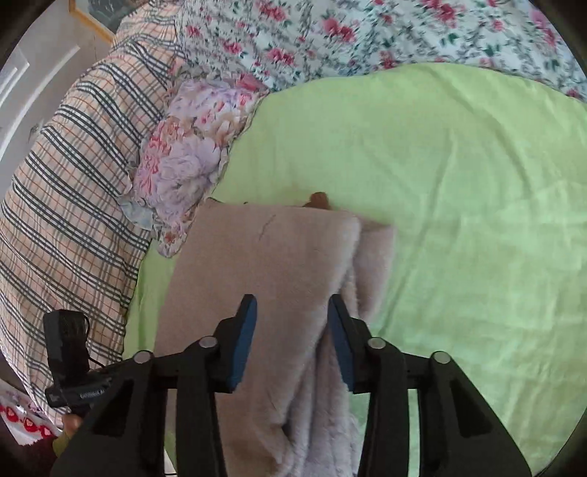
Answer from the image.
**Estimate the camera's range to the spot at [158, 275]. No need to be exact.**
43cm

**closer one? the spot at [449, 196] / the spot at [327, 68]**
the spot at [449, 196]

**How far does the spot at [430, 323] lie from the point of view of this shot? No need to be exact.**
14cm

